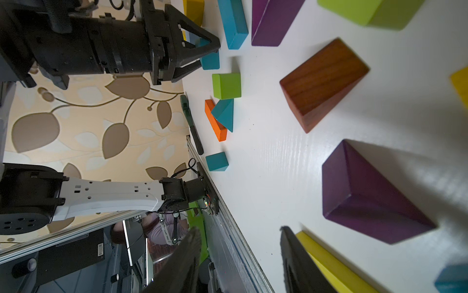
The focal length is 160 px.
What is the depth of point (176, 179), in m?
0.519
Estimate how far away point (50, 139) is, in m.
0.585
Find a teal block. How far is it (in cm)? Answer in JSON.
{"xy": [223, 110], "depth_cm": 24.8}
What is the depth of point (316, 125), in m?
0.125
